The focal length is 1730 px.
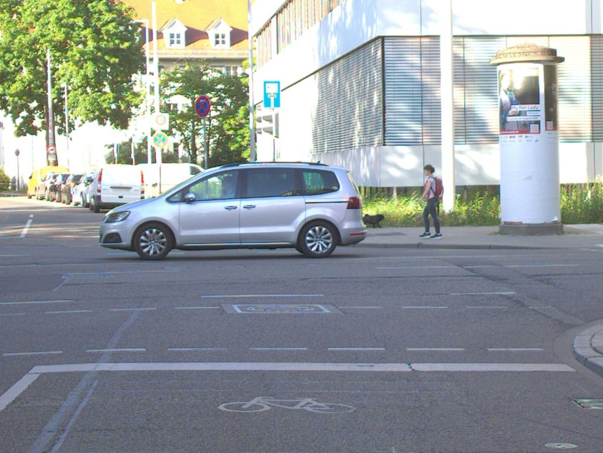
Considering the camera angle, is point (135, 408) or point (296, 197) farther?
point (296, 197)

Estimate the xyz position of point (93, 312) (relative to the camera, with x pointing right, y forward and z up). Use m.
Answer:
(-2.27, 18.98, -0.94)

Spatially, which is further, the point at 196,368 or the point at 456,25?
the point at 456,25

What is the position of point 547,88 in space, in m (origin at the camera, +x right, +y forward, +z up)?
(5.46, 38.35, 3.03)

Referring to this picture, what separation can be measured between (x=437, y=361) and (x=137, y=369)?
2.51 metres

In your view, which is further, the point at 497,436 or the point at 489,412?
the point at 489,412

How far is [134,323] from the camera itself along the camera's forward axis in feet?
57.0

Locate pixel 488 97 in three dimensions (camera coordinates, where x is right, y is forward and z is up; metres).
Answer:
(5.37, 49.59, 3.68)

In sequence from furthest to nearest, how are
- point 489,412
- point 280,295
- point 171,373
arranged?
point 280,295 → point 171,373 → point 489,412

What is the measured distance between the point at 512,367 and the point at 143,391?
3333 millimetres

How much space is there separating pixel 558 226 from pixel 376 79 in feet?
53.5

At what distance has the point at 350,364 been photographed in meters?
14.2

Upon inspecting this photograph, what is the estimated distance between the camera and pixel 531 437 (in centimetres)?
1049

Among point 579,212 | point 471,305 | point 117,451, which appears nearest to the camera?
point 117,451

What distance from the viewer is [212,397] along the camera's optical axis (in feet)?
39.5

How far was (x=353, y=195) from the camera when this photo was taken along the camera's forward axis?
3085 cm

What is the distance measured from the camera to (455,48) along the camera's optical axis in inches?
1948

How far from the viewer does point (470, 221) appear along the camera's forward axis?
4231cm

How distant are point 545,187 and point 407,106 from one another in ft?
37.8

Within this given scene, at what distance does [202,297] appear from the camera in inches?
822

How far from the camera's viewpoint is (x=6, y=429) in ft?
34.7

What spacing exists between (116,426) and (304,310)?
804 cm

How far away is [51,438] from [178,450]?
33.5 inches
